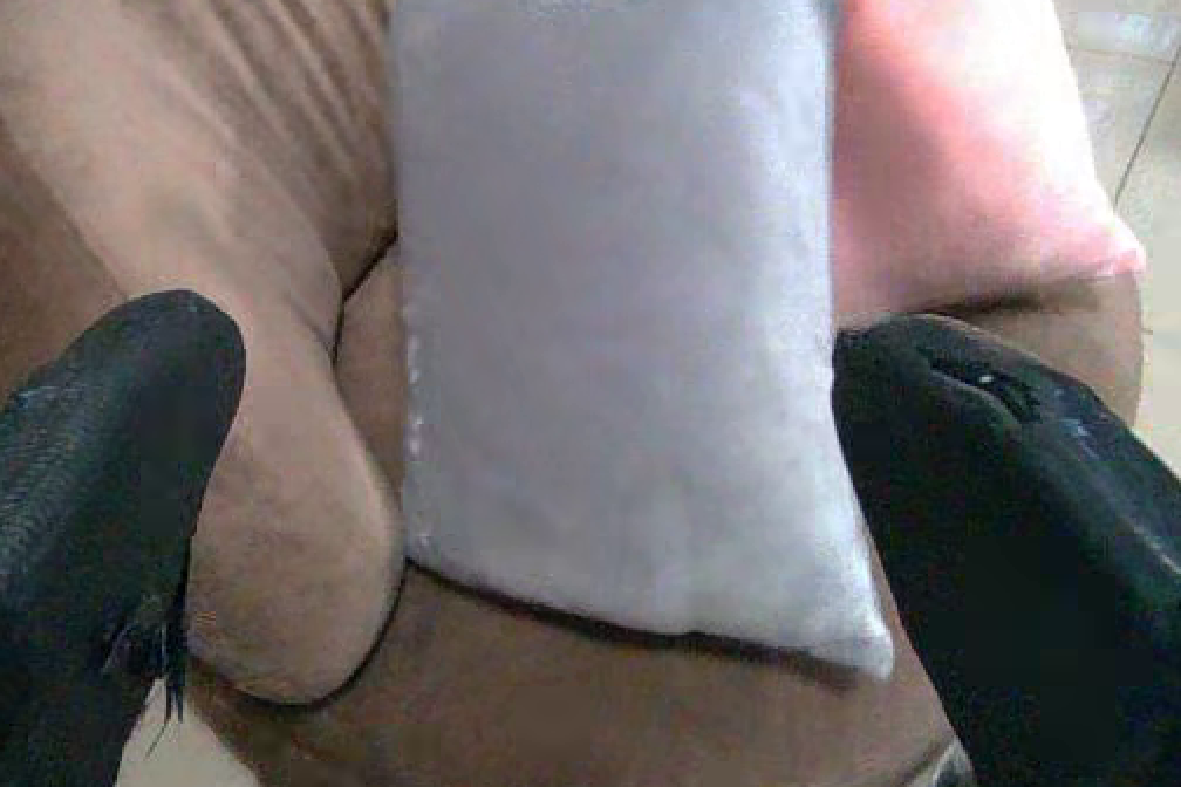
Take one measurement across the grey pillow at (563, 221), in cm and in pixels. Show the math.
Actual span ≈ 21.8 cm
Opposite edges: (401, 225), (827, 215)
Span in pixels = sqrt((827 - 401)^2 + (225 - 215)^2) = 426 px
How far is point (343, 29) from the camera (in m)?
0.66
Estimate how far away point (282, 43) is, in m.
0.62
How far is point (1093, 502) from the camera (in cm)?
6.6
